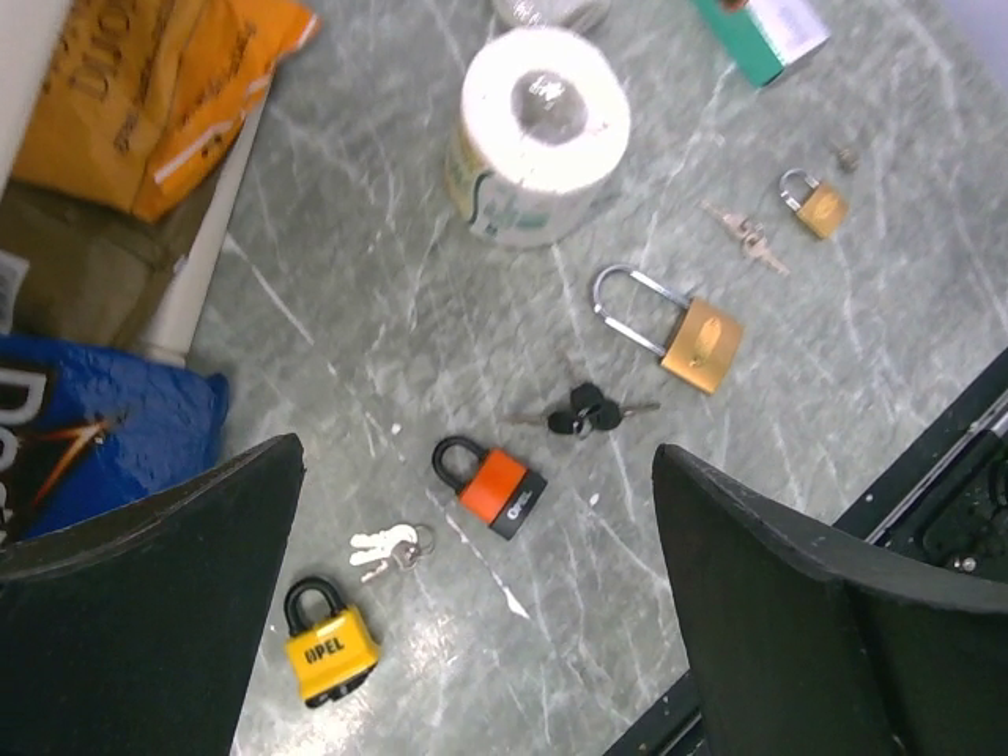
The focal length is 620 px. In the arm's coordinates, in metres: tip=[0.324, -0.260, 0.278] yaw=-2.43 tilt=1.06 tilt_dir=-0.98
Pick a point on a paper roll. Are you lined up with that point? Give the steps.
Paper roll: at (541, 137)
Where the gripper would land if lowered vertically: (414, 474)
Offset right in the picture ≈ 0.057 m
Offset up in the picture ≈ 0.184 m
Picture right, in the arm's axes = (cos(yaw), sin(yaw)) = (cos(-2.43), sin(-2.43)) = (-0.757, -0.653)
Picture up, in the arm's axes = (-sin(yaw), cos(yaw)) = (0.653, -0.757)
Move = offset right · picture right + offset up · picture up = 0.057 · (-0.757, -0.653) + 0.184 · (0.653, -0.757) = (0.077, -0.177) m
Goal = tip + move = (0.324, -0.260) + (0.077, -0.177) = (0.401, -0.437) m
Distance to move = √(0.077² + (-0.177)²) = 0.193 m
Lined up (within 0.02 m)? 0.193 ≥ 0.02, so no
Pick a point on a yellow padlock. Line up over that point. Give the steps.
Yellow padlock: at (334, 654)
Where the gripper would land if lowered vertically: (414, 474)
Offset right in the picture ≈ -0.043 m
Offset up in the picture ≈ -0.105 m
Picture right, in the arm's axes = (cos(yaw), sin(yaw)) = (cos(-2.43), sin(-2.43)) = (-0.757, -0.653)
Picture up, in the arm's axes = (-sin(yaw), cos(yaw)) = (0.653, -0.757)
Move = offset right · picture right + offset up · picture up = -0.043 · (-0.757, -0.653) + (-0.105) · (0.653, -0.757) = (-0.036, 0.108) m
Goal = tip + move = (0.324, -0.260) + (-0.036, 0.108) = (0.288, -0.152) m
Distance to move = √((-0.036)² + 0.108²) = 0.114 m
Lined up before the move (within 0.02 m)? 0.114 ≥ 0.02, so no
